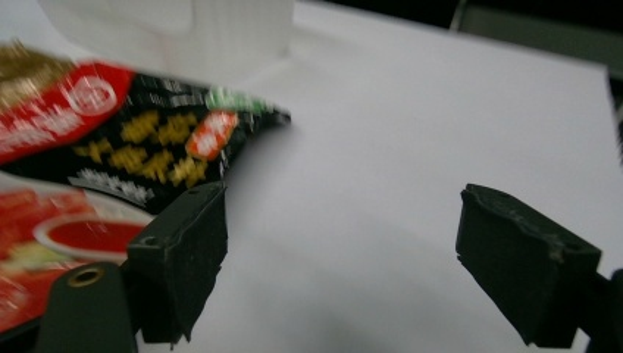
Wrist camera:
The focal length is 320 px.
Q: How far does the surface at (x=460, y=290) lie from the point of view of this shot?
A: By my estimate, the surface at (x=460, y=290) is 14.3 cm from the camera.
Q: How far is the surface at (x=94, y=202) to the surface at (x=224, y=281)?
A: Measured point to point, the surface at (x=94, y=202) and the surface at (x=224, y=281) are 6.8 cm apart.
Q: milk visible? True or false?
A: false
